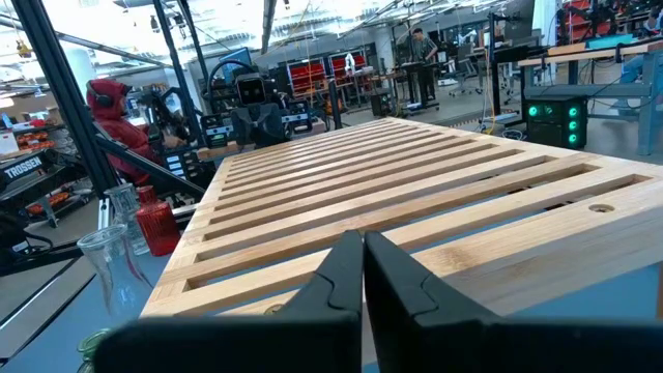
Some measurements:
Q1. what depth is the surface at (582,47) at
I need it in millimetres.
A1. I'd estimate 2614 millimetres.

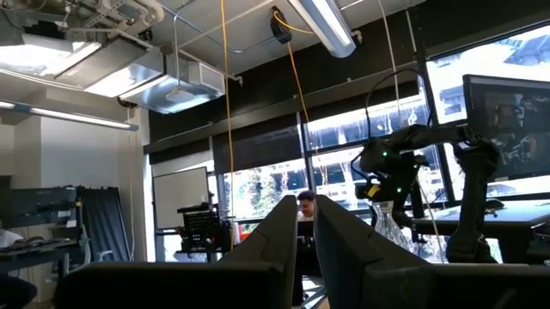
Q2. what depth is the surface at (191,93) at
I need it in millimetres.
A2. I'd estimate 3406 millimetres.

